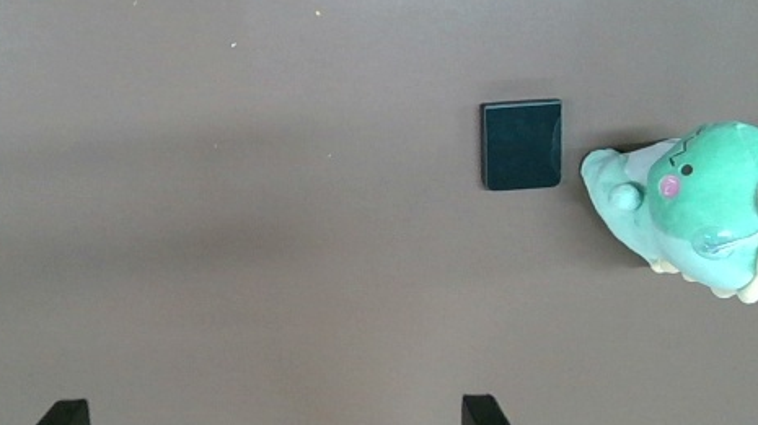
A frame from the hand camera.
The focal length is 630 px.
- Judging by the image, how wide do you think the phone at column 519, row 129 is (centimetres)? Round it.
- 7 cm
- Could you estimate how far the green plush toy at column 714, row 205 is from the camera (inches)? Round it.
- 17 in
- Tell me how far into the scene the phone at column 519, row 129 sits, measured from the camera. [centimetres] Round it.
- 59 cm
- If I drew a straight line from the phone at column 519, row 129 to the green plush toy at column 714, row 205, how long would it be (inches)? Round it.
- 7 in
